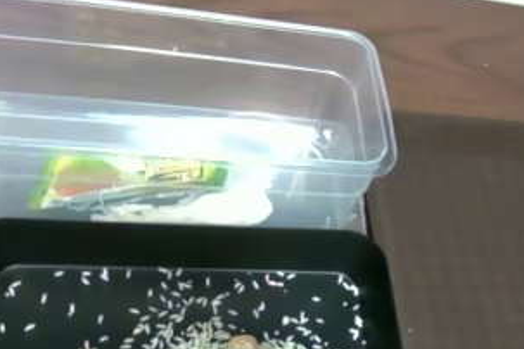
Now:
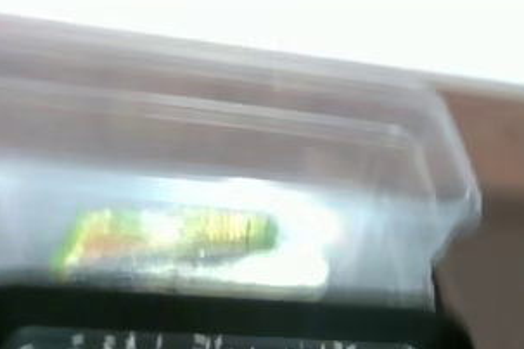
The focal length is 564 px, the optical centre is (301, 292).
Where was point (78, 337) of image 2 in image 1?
[60, 273]
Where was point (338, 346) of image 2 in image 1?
[280, 275]
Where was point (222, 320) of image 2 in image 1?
[180, 255]
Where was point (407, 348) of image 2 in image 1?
[338, 275]
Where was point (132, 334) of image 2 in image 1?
[105, 269]
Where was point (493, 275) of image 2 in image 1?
[420, 204]
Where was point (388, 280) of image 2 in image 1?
[323, 217]
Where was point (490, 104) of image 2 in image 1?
[438, 22]
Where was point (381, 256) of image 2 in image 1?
[313, 202]
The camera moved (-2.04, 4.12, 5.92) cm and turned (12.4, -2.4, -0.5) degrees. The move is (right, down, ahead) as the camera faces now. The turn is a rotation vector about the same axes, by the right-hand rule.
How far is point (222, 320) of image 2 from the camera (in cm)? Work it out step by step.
In image 1: (180, 255)
Lens distortion: small
Without the rotation = (180, 255) rotated by (-12.4, 2.4, 0.5) degrees = (203, 377)
Disparity in y = 377 − 320 = 57 px
Pixels from centre = 377 − 292 = 85 px
Depth = (focal length × move down − pixels from centre × move ahead) / disparity = (564 × 4.12 − 85 × 5.92) / 57 = (2323.68 − 503.2) / 57 = 1820.48 / 57 = 31.9 cm
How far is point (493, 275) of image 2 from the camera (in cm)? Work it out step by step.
In image 1: (420, 204)
Lens distortion: small
Without the rotation = (420, 204) rotated by (-12.4, 2.4, 0.5) degrees = (444, 328)
Disparity in y = 328 − 275 = 53 px
Pixels from centre = 328 − 292 = 36 px
Depth = (focal length × move down − pixels from centre × move ahead) / disparity = (564 × 4.12 − 36 × 5.92) / 53 = (2323.68 − 213.12) / 53 = 2110.56 / 53 = 39.8 cm
